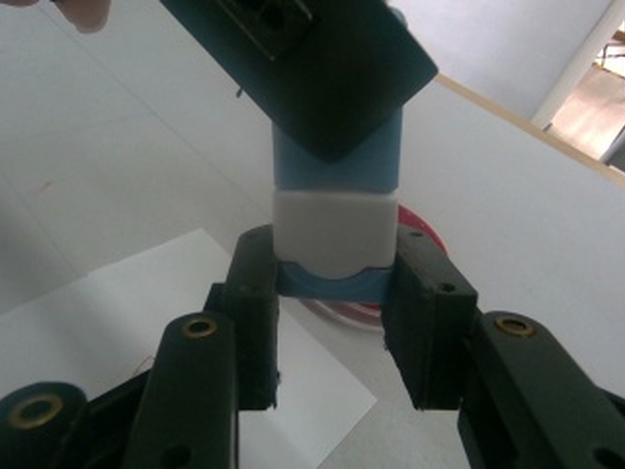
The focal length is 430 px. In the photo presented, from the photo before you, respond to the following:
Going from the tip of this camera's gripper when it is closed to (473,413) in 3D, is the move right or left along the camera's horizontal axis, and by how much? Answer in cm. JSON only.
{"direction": "right", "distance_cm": 2.3}

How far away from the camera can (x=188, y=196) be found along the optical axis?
0.680ft

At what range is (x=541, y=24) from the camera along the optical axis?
1382mm

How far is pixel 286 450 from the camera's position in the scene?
0.443 feet

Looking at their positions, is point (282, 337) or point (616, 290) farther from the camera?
point (616, 290)

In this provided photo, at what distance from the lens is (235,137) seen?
0.840 ft

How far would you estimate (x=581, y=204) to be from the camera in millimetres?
321

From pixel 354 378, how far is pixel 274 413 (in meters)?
0.035

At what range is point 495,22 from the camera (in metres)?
1.439

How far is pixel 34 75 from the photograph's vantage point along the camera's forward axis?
243mm

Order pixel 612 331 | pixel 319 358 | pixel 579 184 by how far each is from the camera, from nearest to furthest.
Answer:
pixel 319 358 < pixel 612 331 < pixel 579 184

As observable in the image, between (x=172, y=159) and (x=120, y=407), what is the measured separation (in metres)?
0.182

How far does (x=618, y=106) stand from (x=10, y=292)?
3.550 m

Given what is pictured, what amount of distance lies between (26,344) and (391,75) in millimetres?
139

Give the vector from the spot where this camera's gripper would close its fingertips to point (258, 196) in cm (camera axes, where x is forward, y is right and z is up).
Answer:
(11.0, -3.2, 2.6)

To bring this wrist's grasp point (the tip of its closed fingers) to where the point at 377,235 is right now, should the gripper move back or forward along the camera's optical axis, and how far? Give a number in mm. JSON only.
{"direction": "back", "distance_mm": 28}

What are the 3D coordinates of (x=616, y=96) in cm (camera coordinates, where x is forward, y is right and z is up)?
(304.0, 211.0, 96.1)

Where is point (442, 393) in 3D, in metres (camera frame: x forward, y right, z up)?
(0.076, 0.023, -0.028)

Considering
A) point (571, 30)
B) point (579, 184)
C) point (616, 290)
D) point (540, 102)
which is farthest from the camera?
point (540, 102)

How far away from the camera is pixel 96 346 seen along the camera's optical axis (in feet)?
0.460

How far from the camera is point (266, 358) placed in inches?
2.82

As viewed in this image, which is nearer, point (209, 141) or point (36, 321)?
point (36, 321)

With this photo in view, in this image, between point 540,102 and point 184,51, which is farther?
point 540,102

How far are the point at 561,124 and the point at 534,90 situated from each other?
97.9cm

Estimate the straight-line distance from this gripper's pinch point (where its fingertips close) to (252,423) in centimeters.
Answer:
6.5

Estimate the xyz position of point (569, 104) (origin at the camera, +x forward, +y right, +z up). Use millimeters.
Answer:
(2581, 1522, 773)
